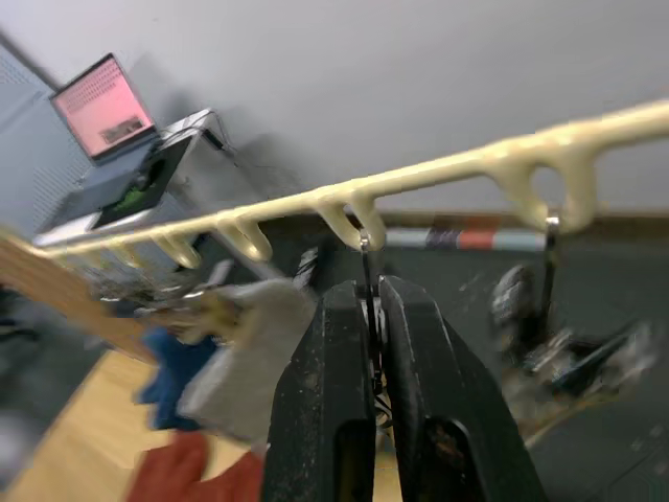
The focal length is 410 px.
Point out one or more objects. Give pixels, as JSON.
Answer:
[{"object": "empty clip", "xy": [367, 303]}, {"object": "bar", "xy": [417, 183]}]

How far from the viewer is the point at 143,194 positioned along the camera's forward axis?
0.976 metres

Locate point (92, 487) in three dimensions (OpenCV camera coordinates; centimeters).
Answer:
(-26.1, 25.8, 43.4)

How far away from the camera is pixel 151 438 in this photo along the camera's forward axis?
0.437 meters

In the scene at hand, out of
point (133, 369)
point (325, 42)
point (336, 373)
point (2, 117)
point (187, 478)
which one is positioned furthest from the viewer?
point (2, 117)

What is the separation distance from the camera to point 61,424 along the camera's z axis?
1.734ft

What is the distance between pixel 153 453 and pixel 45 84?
1447mm

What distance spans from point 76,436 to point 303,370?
22.50 inches

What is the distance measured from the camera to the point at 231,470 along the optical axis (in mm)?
357

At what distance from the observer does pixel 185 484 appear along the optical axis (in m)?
0.366

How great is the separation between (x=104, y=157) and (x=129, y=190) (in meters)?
0.301

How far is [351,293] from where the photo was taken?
0.283 ft

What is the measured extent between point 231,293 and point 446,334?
0.108m

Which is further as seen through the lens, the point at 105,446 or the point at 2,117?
the point at 2,117

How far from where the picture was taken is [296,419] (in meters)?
0.061

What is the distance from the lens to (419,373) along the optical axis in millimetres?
64

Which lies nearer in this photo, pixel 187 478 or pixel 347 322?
pixel 347 322

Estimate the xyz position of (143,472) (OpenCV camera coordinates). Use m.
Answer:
(-0.191, 0.224, 0.403)
